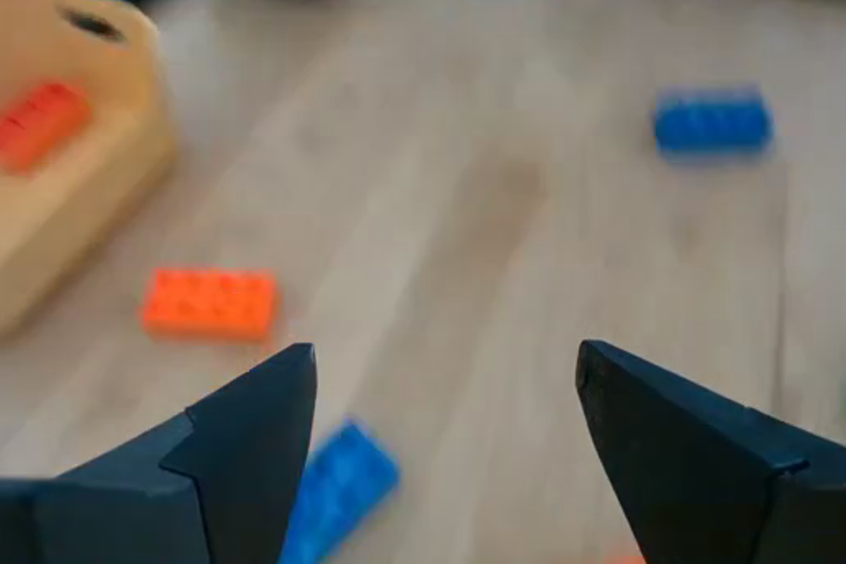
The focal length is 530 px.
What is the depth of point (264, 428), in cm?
7.7
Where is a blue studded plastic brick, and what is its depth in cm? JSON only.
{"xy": [709, 123], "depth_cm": 32.4}
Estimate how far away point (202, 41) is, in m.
0.41
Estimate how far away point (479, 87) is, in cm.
37.5
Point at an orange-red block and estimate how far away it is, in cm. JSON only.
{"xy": [217, 304], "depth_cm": 26.6}
